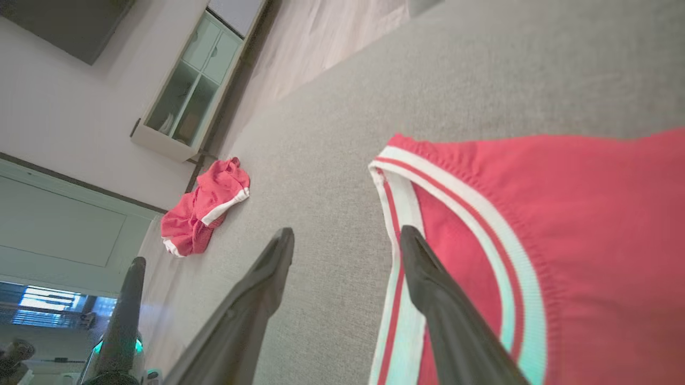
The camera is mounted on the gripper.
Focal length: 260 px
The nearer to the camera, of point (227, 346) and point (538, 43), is point (227, 346).
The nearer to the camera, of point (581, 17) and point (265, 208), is point (581, 17).
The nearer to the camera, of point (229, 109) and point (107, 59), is point (107, 59).
